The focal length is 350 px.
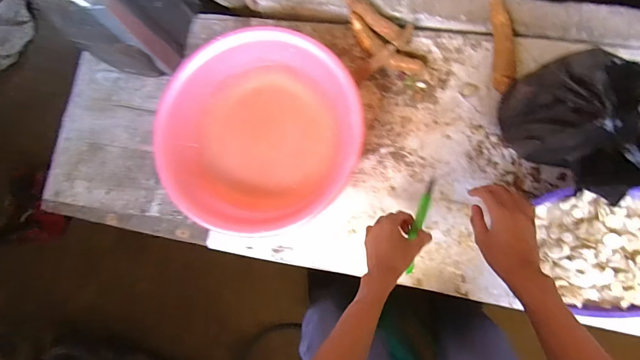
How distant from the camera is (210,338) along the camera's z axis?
4.324 feet

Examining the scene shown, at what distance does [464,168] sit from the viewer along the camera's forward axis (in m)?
0.717

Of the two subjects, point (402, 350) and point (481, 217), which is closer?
point (481, 217)

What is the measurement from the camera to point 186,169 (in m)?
0.731

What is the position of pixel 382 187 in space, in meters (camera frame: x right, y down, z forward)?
(0.133, 0.016, 0.741)

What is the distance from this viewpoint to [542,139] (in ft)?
1.771

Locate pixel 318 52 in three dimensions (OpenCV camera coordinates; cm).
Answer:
(-0.2, -25.0, 67.9)

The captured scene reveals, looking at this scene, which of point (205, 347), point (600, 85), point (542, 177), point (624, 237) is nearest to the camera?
point (600, 85)

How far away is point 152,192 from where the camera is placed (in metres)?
0.853

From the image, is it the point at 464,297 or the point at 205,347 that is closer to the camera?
the point at 464,297

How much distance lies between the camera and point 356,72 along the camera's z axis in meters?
0.771

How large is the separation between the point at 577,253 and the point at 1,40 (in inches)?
96.75

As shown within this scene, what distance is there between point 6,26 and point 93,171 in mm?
1515

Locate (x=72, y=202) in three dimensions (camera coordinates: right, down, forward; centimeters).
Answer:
(-62.0, 5.6, 87.3)

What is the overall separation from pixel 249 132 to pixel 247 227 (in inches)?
8.66

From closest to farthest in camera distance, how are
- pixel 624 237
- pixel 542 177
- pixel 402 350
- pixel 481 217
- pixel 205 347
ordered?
pixel 481 217 < pixel 624 237 < pixel 542 177 < pixel 402 350 < pixel 205 347

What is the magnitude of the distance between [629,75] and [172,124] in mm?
762

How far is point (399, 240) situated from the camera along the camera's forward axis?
22.65 inches

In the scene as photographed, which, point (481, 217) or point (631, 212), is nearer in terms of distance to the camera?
point (481, 217)

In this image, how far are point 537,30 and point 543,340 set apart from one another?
625mm

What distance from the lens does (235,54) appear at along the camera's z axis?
76.2 cm

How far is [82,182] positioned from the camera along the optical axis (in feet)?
2.818

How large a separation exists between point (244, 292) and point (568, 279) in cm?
109.2
